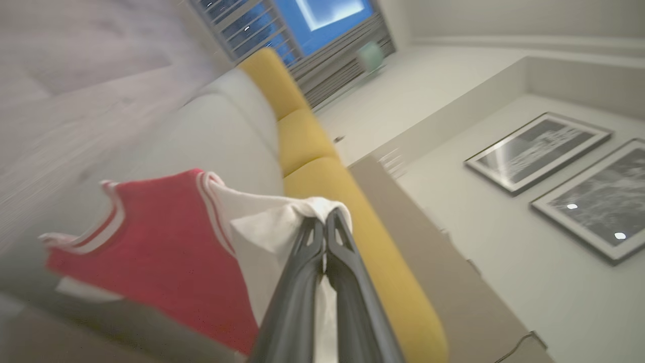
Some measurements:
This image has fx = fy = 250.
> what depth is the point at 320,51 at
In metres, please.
Roughly 2.922 meters
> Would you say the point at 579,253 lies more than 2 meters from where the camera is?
No
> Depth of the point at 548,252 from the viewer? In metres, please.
Roughly 0.999 meters
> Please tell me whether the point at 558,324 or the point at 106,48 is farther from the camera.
The point at 106,48
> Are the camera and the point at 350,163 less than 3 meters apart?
Yes
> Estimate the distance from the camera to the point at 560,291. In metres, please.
Roughly 0.880 meters
